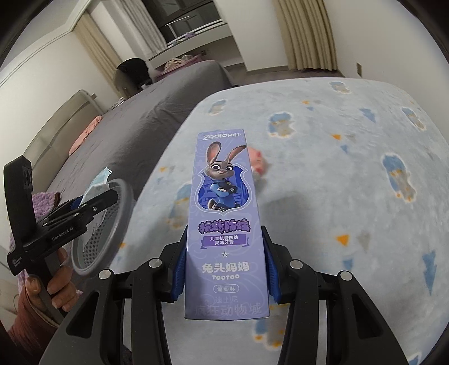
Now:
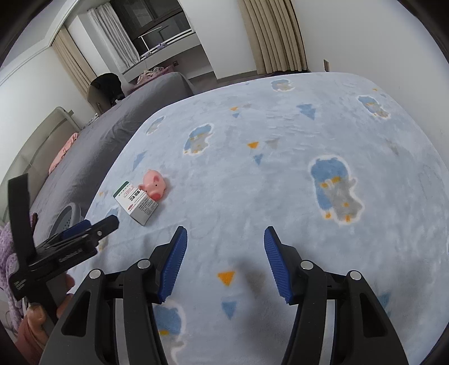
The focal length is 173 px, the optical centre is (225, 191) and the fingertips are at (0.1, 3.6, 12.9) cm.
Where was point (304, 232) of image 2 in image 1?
[387, 205]
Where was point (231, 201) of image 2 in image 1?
[333, 180]
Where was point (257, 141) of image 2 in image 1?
[339, 134]
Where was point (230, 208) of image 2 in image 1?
[334, 185]
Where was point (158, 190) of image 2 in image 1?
[260, 166]
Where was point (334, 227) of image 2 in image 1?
[402, 203]
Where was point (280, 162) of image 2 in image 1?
[361, 154]
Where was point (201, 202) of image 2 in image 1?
[306, 179]
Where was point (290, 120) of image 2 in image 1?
[358, 120]
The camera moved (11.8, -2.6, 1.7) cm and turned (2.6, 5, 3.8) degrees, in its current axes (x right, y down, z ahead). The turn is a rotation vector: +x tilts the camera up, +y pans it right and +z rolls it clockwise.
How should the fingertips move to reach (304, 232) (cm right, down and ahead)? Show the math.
Match in image 1: (387, 205)
Lens distortion: too large to triangulate
Depth by eye ≈ 14.3 cm
Right of the camera ≈ 7.3 cm
Down from the camera ≈ 3.7 cm
Offset = (right, down, depth) - fingertips = (7.3, 3.7, 14.3) - (0.1, 3.6, 12.9) = (7.2, 0.1, 1.4) cm
If I closed now, would that point be between the fingertips? no
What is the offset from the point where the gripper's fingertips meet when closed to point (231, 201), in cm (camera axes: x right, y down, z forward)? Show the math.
Match in image 1: (333, 180)
Lens distortion: too large to triangulate
Depth by eye ≈ 19.2 cm
Right of the camera = (x - centre x) · depth / focal length = (231 - 225) · 19.2 / 173 = 0.7 cm
Down from the camera = (y - centre y) · depth / focal length = (201 - 191) · 19.2 / 173 = 1.1 cm
Offset = (right, down, depth) - fingertips = (0.7, 1.1, 19.2) - (0.1, 3.6, 12.9) = (0.6, -2.5, 6.3) cm
If I closed now, would that point be between the fingertips? no
